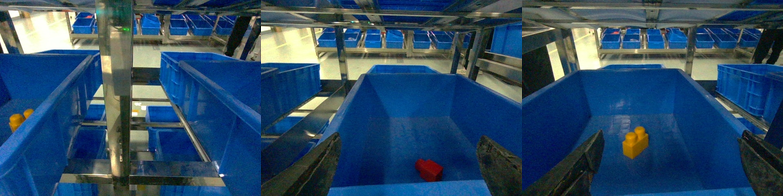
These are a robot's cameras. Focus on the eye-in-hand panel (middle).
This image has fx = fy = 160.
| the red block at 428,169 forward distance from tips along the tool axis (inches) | 5.9 |
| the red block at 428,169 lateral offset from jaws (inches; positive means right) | 2.5 |
